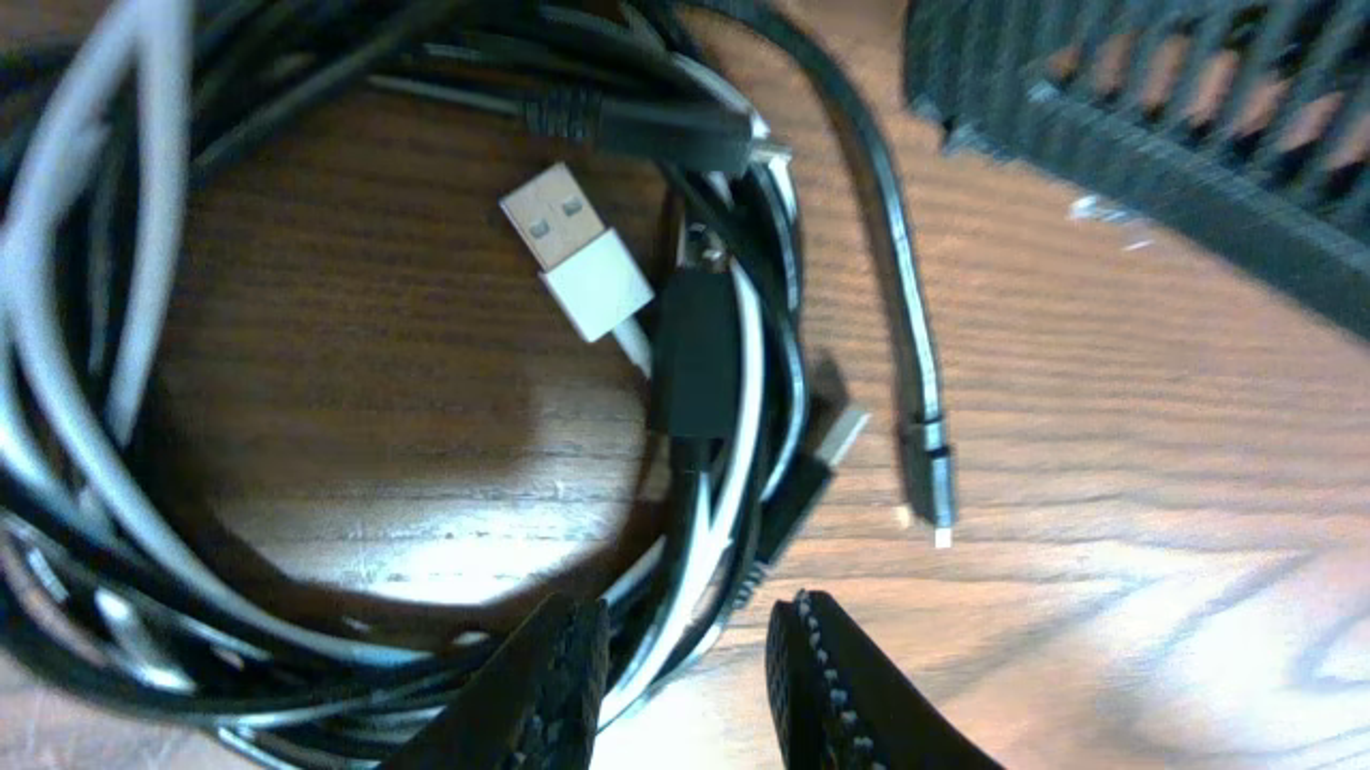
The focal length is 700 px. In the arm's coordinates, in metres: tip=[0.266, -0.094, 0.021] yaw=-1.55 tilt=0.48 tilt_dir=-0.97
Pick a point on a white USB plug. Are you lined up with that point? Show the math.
White USB plug: at (591, 274)
Spot straight below the gripper: (609, 536)
Gap right in the image ≈ -0.003 m
Gap up in the image ≈ 0.047 m
Image right, in the arm's axes = (cos(yaw), sin(yaw)) = (cos(-1.55), sin(-1.55)) = (0.021, -1.000)
Image up, in the arm's axes = (-sin(yaw), cos(yaw)) = (1.000, 0.021)
Move = gap right × image right + gap up × image up = -0.003 × (0.021, -1.000) + 0.047 × (1.000, 0.021) = (0.047, 0.004) m
Target = tip + move = (0.266, -0.094) + (0.047, 0.004) = (0.313, -0.090) m
Distance to move = √(0.047² + 0.004²) = 0.047 m
Lined up (within 0.02 m)? 0.047 ≥ 0.02, so no
